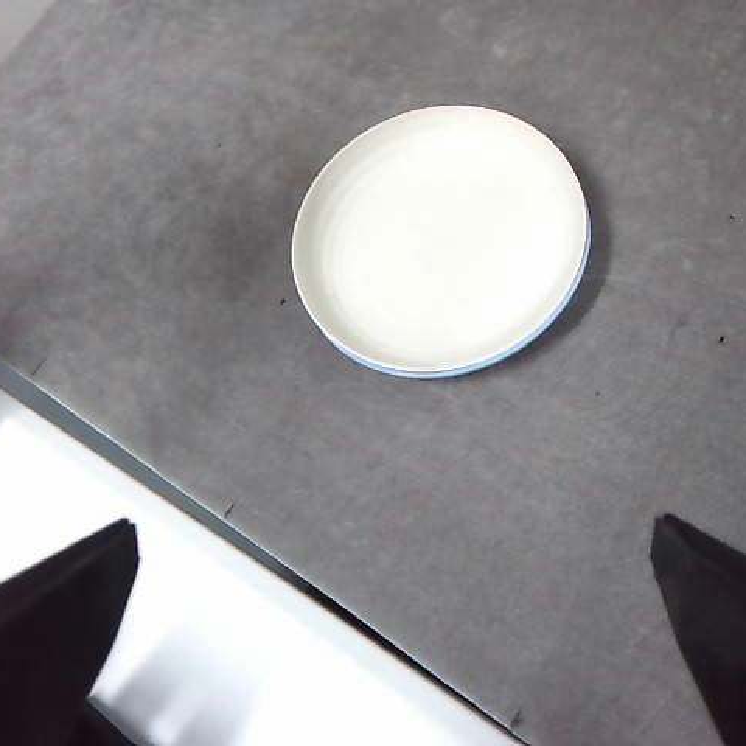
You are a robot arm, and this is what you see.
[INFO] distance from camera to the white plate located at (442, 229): 50.0 centimeters
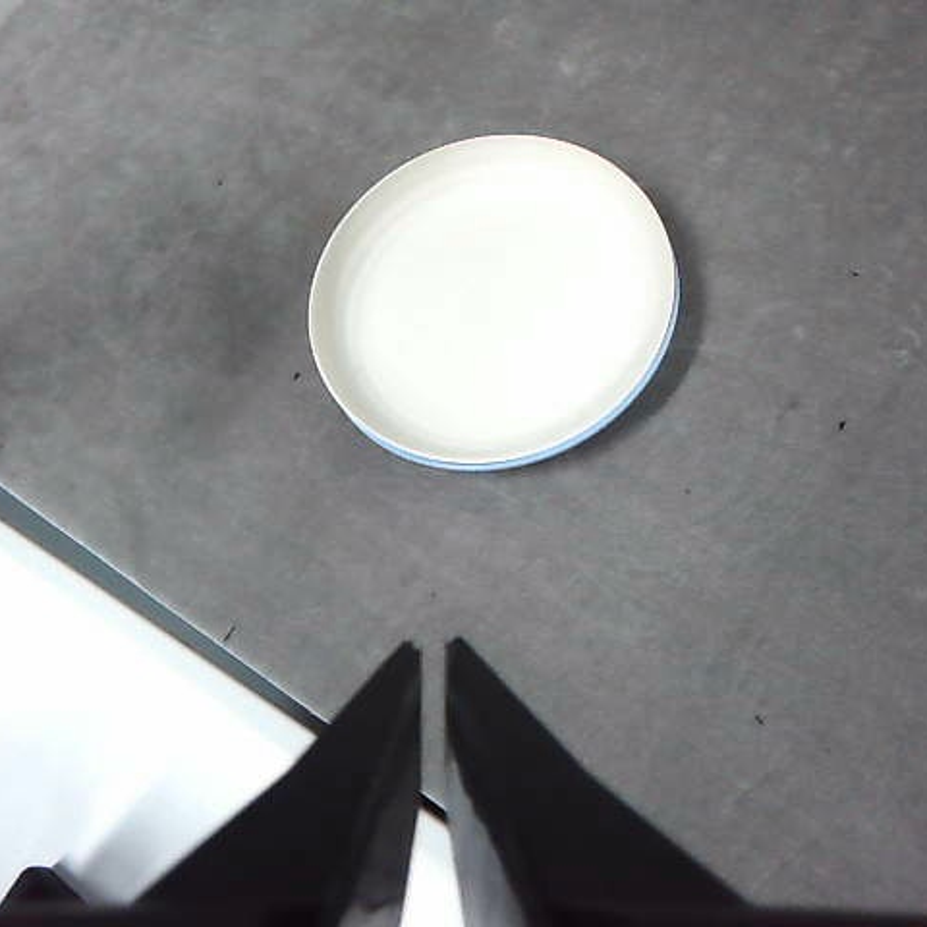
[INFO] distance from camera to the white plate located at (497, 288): 49.9 centimeters
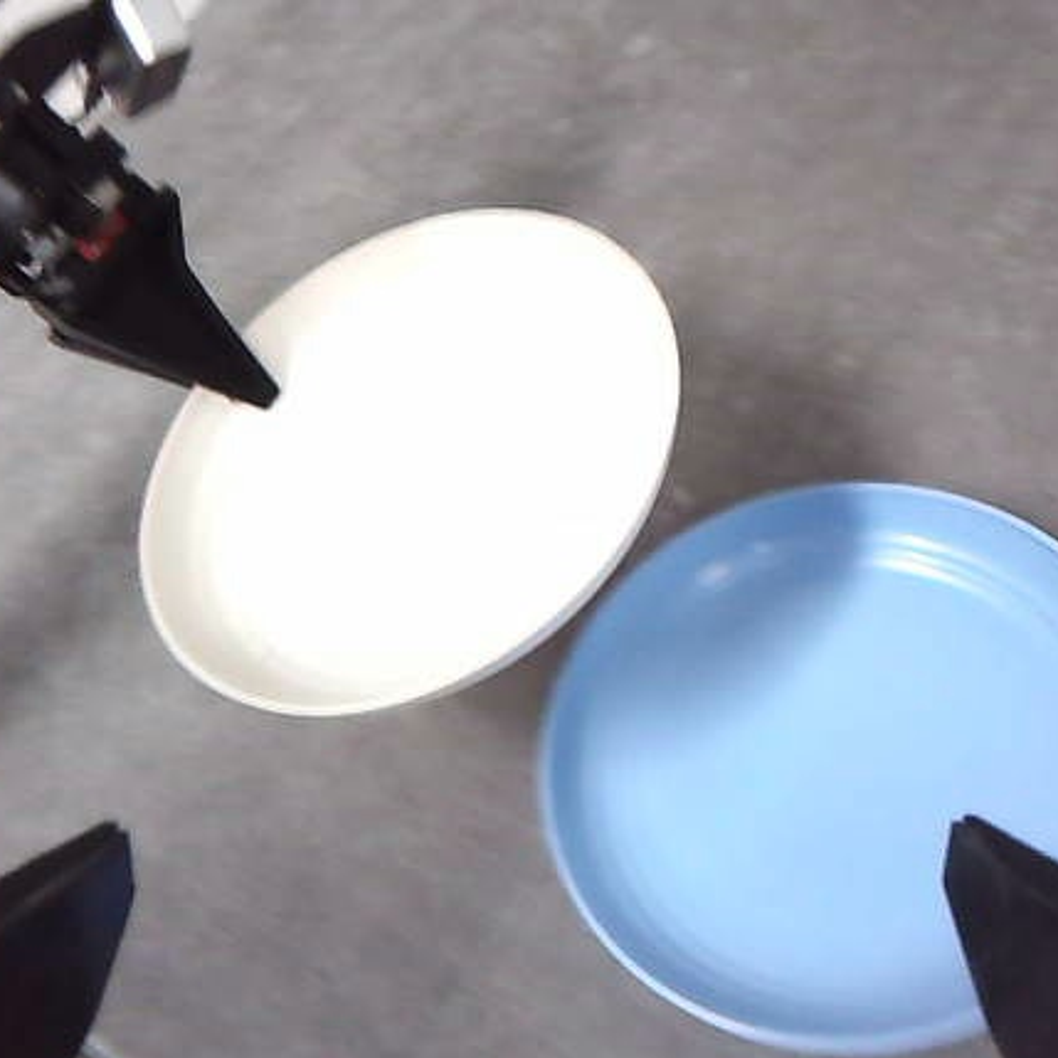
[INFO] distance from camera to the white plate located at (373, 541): 38.8 centimeters
